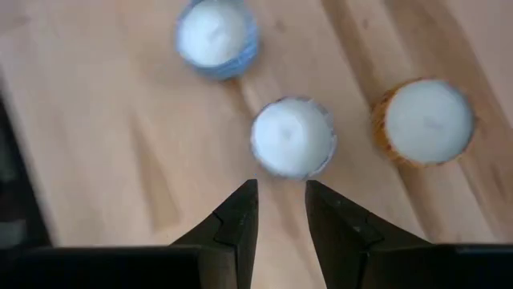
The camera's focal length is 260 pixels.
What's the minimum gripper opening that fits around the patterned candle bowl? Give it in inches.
about 2.4 inches

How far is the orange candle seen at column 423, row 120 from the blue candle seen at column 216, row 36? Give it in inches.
about 6.2 inches

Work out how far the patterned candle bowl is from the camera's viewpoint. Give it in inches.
about 7.2 inches

